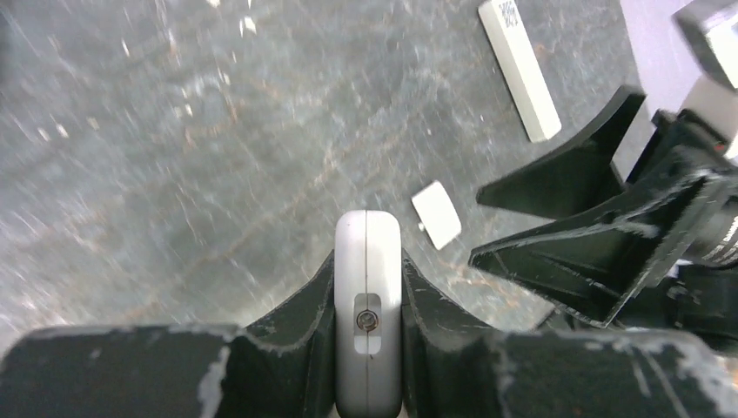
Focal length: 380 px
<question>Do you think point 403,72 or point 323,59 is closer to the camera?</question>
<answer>Point 323,59</answer>
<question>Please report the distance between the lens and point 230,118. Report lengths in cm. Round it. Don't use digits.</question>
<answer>Twenty-three centimetres</answer>
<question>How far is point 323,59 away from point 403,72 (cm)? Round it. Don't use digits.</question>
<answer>Seven centimetres</answer>
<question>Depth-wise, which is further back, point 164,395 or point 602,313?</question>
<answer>Point 602,313</answer>
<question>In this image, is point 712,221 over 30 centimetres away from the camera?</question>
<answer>No</answer>
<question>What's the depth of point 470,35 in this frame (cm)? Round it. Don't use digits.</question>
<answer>Thirty-six centimetres</answer>
